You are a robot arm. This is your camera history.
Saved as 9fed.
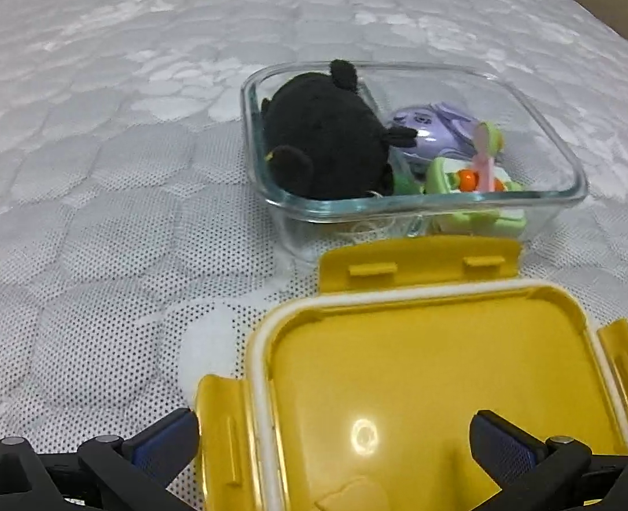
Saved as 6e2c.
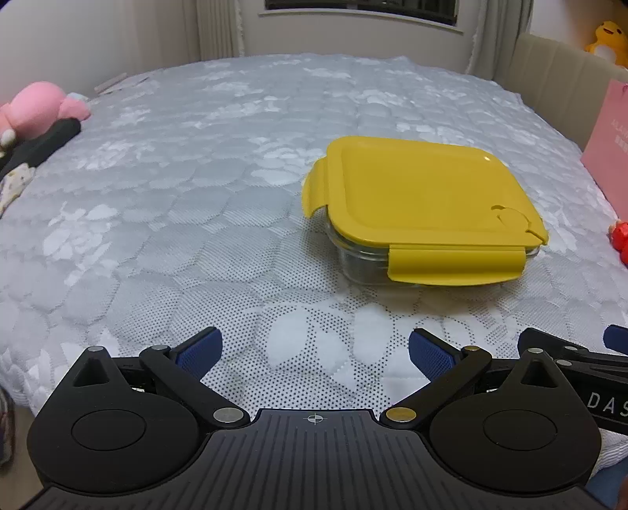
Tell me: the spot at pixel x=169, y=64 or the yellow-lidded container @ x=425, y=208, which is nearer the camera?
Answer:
yellow-lidded container @ x=425, y=208
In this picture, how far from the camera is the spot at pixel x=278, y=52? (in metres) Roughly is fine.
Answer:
1.72
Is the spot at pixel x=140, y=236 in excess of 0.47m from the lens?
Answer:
nope
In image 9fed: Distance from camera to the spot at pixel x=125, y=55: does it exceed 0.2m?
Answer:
yep
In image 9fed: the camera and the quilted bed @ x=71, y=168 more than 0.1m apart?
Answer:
yep
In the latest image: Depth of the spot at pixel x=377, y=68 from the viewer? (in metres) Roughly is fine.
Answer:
0.87
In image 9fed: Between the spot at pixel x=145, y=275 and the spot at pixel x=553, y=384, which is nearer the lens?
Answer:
spot at pixel x=553, y=384
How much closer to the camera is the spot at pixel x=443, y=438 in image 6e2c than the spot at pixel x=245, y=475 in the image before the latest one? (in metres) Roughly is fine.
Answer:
0.10
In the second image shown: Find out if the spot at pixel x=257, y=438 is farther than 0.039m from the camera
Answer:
yep
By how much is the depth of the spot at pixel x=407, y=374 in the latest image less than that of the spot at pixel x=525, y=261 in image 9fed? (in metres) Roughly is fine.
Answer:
0.06
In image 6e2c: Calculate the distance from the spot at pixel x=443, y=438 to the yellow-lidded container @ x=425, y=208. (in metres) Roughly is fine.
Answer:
0.19
